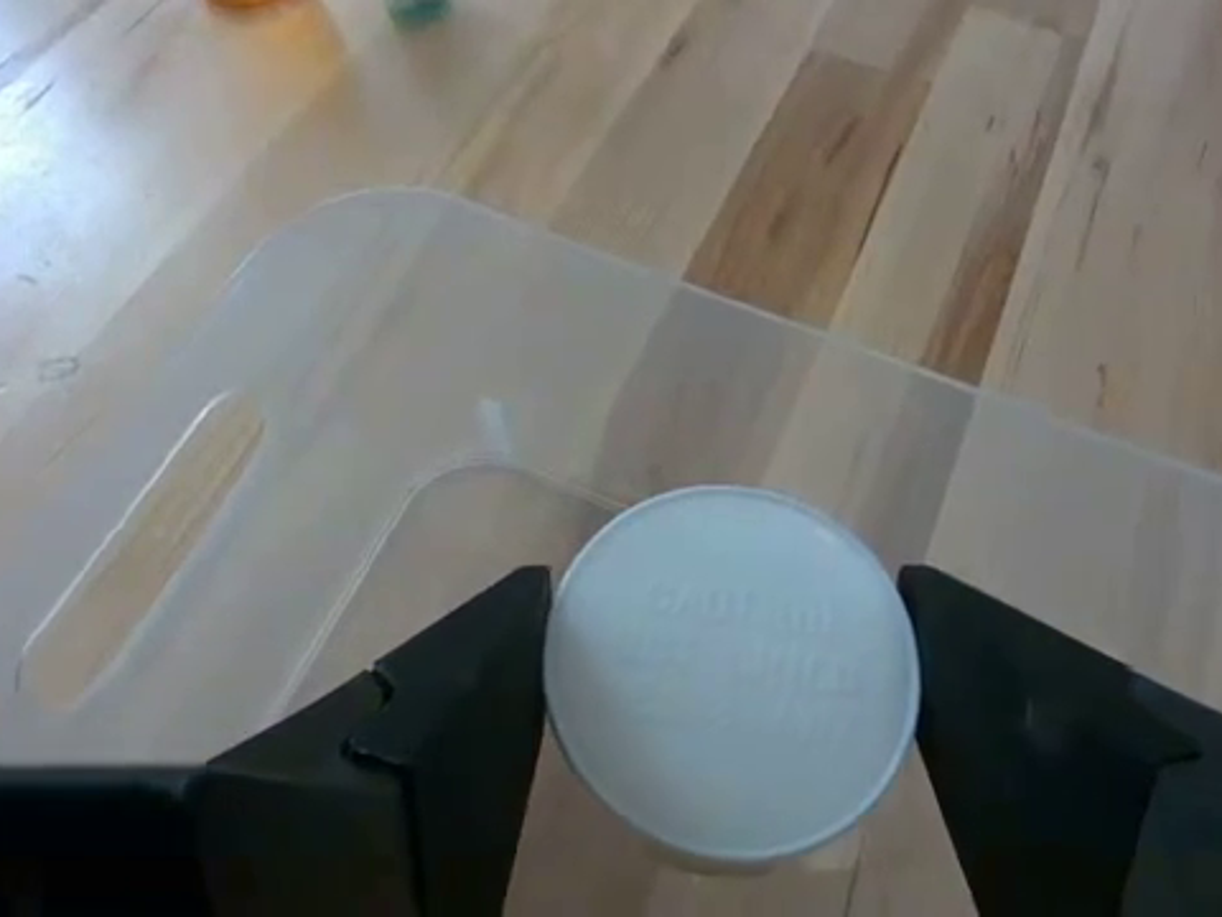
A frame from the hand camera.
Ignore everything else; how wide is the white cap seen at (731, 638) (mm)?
Best guess: 43 mm.

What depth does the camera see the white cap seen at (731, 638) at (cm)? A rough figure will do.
Around 9 cm.

